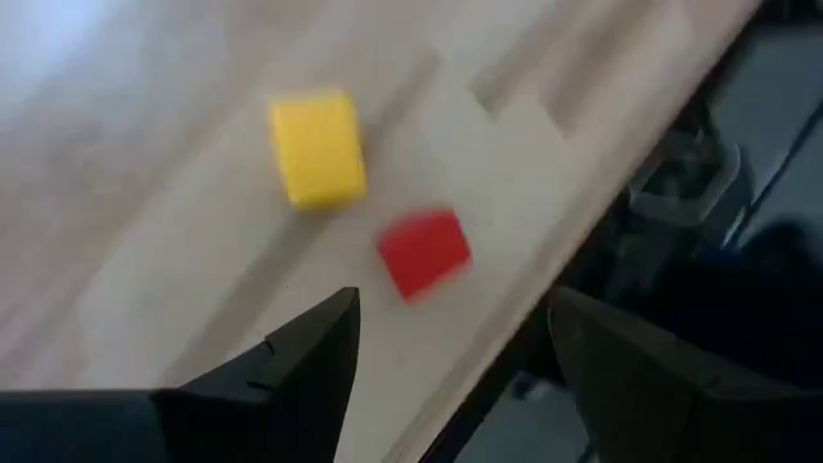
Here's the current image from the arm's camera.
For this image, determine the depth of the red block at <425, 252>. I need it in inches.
7.2 inches
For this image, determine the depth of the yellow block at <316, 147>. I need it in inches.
6.0 inches
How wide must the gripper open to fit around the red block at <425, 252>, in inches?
1.4 inches
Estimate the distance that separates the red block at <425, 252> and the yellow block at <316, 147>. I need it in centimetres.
6.4 centimetres
